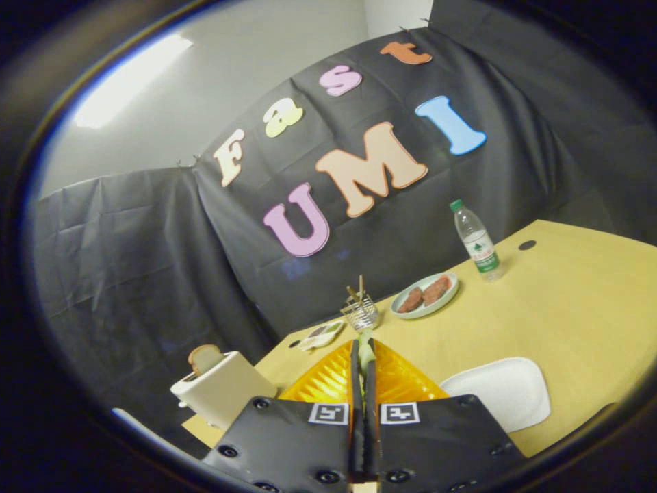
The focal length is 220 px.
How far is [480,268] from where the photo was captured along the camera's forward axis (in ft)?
1.447

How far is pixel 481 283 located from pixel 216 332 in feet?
3.633

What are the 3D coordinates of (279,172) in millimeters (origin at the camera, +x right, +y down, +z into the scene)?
(-253, -417, 1042)

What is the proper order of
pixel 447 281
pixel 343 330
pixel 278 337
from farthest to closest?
pixel 278 337, pixel 343 330, pixel 447 281

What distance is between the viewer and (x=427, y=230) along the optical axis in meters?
0.803

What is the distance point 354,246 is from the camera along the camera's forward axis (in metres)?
0.937

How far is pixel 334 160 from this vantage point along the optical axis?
0.911 m

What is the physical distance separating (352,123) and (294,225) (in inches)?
23.55

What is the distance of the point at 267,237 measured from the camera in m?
1.121

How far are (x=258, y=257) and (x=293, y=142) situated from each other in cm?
69.2

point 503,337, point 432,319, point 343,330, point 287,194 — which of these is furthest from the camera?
point 287,194

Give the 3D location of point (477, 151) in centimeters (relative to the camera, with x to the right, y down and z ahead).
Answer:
(55.4, -43.9, 65.9)

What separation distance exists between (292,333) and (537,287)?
1.087 meters

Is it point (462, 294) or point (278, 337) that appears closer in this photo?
point (462, 294)

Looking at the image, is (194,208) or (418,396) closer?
(418,396)

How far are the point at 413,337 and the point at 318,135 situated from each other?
38.95 inches

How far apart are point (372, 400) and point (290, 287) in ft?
3.460

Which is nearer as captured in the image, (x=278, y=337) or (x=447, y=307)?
(x=447, y=307)

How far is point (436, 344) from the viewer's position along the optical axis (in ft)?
1.136

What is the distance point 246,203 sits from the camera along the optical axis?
115.6 cm

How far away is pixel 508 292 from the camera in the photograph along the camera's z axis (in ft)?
1.126

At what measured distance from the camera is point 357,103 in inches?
32.63

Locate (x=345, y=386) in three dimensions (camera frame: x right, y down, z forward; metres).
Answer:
(0.005, 0.074, 0.085)
